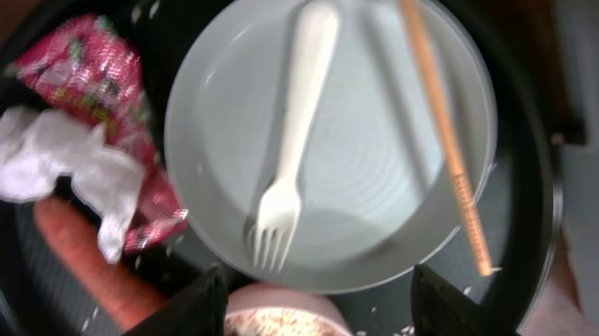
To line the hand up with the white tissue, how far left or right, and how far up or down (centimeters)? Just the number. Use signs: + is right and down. (-14.2, -0.7)
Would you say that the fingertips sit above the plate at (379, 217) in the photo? no
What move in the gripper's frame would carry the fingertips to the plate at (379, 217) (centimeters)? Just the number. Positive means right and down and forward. (3.9, 5.4, 11.1)
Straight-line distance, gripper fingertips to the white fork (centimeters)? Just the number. 14.4
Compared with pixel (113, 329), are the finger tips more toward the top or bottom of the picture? top
